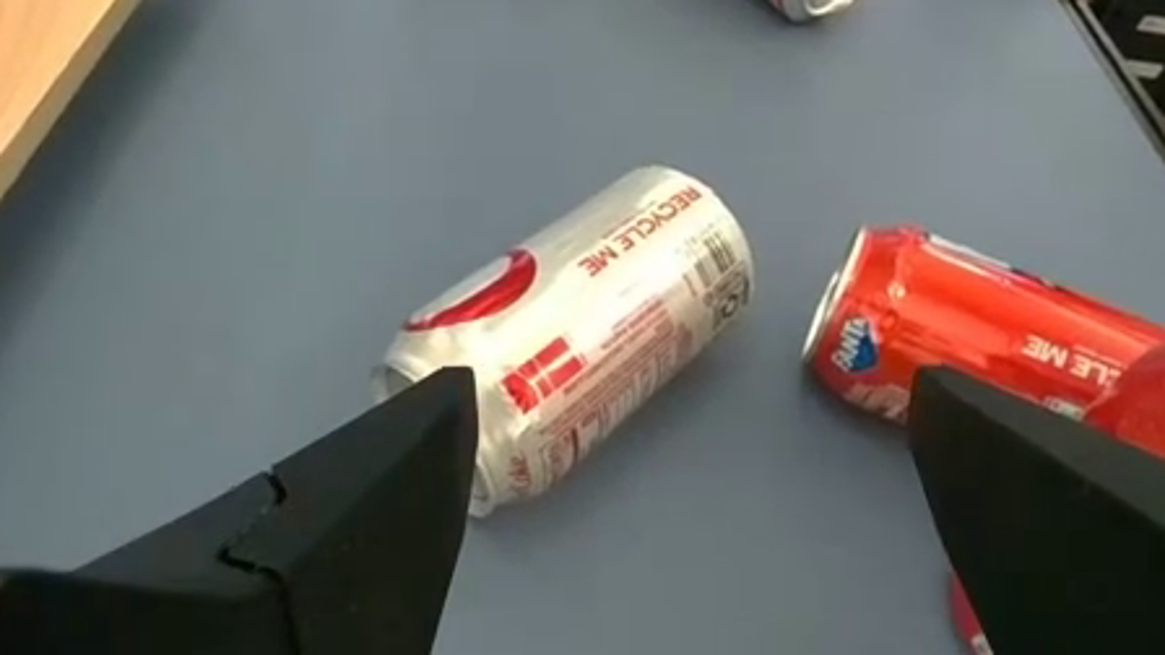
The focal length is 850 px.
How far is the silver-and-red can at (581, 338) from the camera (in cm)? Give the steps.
Real span ≈ 6.0 cm
Edge pixels: (511, 250), (636, 407)
Span in the image = √((636 - 511)² + (407 - 250)²) = 201 px
Depth = focal length · real span / span in the image = 850 · 6.0 / 201 = 25.4 cm
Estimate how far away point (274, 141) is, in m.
0.353
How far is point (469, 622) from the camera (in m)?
0.237
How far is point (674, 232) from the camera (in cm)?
26.4
